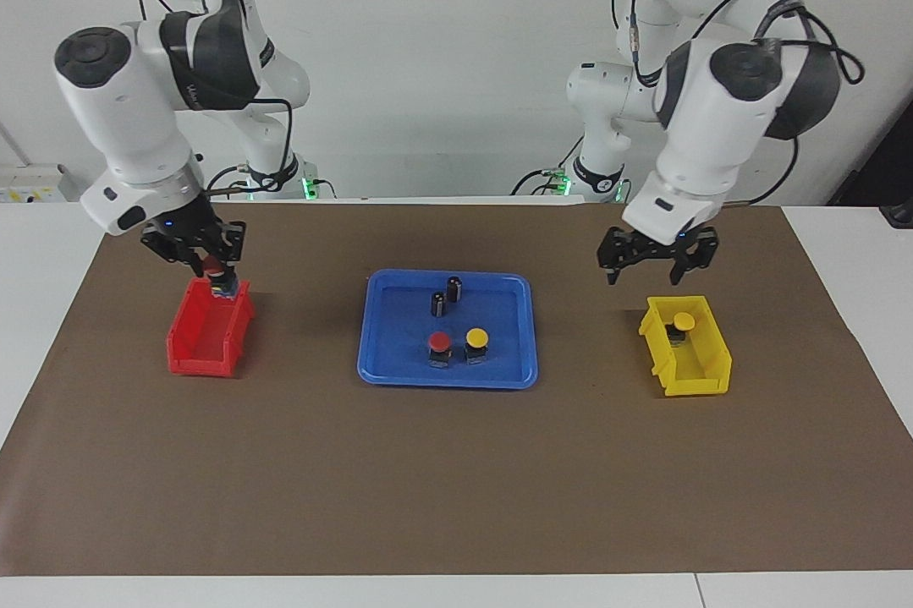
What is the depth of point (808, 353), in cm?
102.4
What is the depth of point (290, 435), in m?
0.91
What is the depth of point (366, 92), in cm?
168.1
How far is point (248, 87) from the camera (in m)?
0.59
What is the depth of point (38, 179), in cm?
184.8
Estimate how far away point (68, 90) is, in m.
0.48
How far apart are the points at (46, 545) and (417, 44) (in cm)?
148.5
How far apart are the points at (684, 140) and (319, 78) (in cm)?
136.9
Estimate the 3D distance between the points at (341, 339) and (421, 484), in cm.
32.4
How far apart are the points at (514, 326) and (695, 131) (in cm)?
57.4
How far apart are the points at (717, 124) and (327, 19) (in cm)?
131.5
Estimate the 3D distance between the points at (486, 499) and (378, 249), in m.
0.58
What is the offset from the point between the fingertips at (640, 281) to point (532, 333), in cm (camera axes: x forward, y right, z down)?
23.0, -11.9, 9.2
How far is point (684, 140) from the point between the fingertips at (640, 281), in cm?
27.8
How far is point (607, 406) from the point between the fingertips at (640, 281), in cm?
27.9
